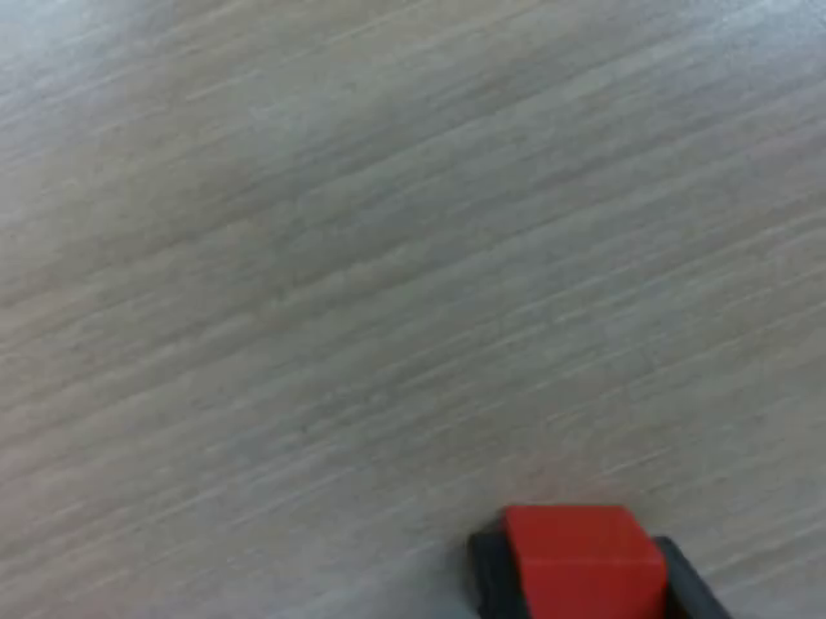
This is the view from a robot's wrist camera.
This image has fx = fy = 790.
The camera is 6.1 inches above the tabletop.
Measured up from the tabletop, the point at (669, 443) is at 0.0 inches.
